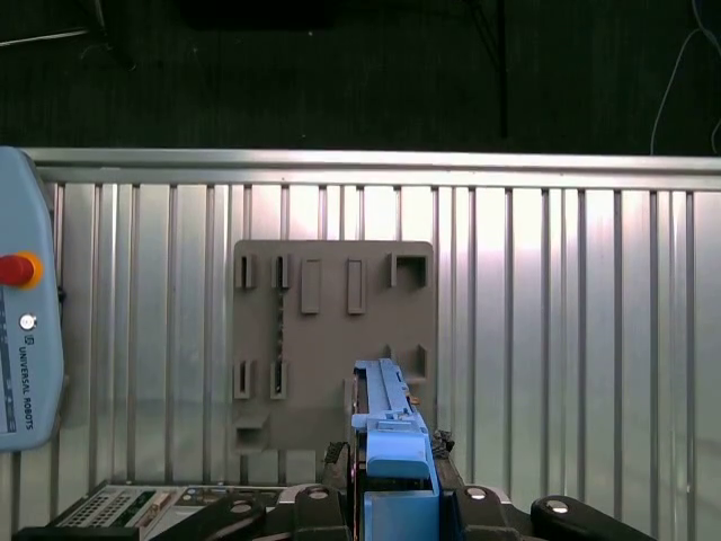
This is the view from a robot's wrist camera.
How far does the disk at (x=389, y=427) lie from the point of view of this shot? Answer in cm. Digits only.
14.2

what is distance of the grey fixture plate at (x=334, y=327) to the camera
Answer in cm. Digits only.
45.8

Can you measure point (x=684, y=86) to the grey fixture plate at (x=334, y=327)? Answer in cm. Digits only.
143.7

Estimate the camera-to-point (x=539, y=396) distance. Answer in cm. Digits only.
47.1

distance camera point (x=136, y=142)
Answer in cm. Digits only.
127.0

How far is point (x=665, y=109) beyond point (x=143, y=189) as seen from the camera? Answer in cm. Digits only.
83.4

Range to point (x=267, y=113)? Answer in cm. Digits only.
127.4

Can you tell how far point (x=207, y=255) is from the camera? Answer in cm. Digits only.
46.7

